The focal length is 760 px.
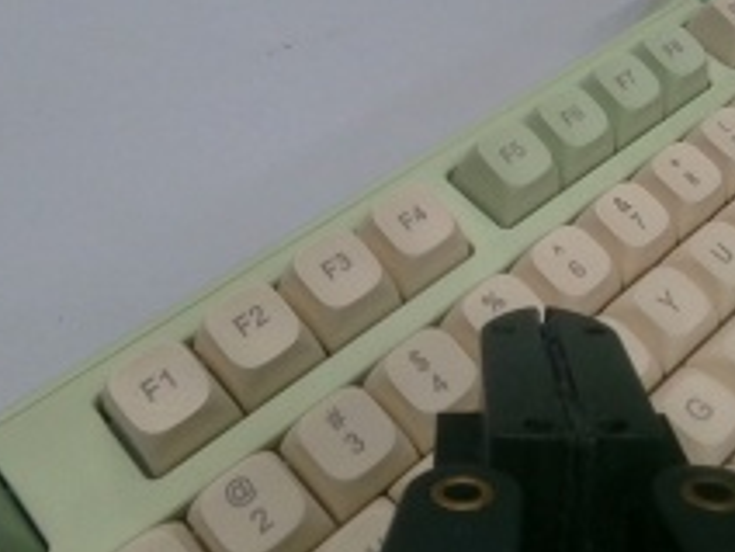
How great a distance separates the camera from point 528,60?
24.2 centimetres

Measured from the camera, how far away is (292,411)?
0.448ft

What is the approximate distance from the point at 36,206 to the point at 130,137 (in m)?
0.033

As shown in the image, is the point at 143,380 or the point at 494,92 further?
the point at 494,92

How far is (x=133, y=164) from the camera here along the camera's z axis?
0.221m

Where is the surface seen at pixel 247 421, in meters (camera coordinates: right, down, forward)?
(-0.021, 0.026, 0.136)

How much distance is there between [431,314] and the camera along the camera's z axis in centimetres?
14.8

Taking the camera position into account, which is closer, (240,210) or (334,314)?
(334,314)

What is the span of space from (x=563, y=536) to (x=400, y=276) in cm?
8.2

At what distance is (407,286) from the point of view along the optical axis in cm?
15.0

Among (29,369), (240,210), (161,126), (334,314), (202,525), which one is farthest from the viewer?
(161,126)

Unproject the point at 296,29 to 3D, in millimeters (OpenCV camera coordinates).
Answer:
(-22, -80, 256)

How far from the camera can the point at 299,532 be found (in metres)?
0.120

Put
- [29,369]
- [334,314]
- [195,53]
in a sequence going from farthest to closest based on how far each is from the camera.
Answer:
[195,53]
[29,369]
[334,314]

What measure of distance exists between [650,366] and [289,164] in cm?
11.9

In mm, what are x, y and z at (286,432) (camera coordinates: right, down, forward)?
(-14, 28, 135)

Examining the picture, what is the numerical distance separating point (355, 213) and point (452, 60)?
0.356ft

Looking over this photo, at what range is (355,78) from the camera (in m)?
0.239

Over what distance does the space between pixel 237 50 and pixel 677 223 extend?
0.503 ft

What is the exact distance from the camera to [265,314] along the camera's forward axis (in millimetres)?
139

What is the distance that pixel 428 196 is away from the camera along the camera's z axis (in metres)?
0.155

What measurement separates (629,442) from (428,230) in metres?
0.085

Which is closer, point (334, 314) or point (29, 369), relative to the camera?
point (334, 314)
